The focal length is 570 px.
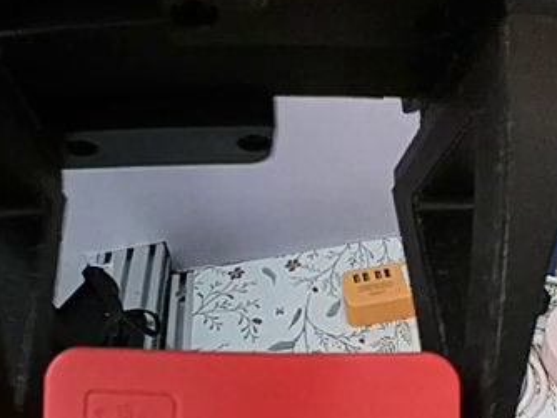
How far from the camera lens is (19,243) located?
0.352 feet

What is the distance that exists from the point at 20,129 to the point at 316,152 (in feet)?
1.798

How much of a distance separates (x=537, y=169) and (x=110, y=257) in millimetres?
660

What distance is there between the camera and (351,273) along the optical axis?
556mm

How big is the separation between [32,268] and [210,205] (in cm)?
56.5

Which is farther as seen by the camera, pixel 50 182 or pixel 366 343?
pixel 366 343

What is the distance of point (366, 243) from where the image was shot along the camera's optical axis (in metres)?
0.635

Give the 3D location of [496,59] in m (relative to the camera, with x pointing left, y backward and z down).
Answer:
(-0.033, -0.081, -0.023)

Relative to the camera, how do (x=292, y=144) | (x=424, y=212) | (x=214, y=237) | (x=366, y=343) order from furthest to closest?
1. (x=214, y=237)
2. (x=292, y=144)
3. (x=366, y=343)
4. (x=424, y=212)

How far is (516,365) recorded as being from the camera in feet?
0.266

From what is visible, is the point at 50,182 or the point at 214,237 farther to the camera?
the point at 214,237

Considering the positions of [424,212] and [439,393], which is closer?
[439,393]

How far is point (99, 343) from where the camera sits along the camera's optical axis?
0.435 m

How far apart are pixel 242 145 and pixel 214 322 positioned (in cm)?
46.8

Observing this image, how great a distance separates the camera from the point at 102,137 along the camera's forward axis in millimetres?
118

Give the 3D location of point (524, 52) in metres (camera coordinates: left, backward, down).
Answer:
(-0.037, -0.078, -0.024)

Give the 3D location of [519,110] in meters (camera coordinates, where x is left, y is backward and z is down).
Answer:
(-0.036, -0.079, -0.015)

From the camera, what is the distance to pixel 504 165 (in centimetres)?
8.0

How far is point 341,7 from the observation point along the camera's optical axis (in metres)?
0.084

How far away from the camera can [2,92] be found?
0.288 feet

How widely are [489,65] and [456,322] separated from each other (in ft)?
0.161

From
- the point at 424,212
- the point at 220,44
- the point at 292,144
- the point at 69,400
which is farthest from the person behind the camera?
the point at 292,144

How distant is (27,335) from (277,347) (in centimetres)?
45.5
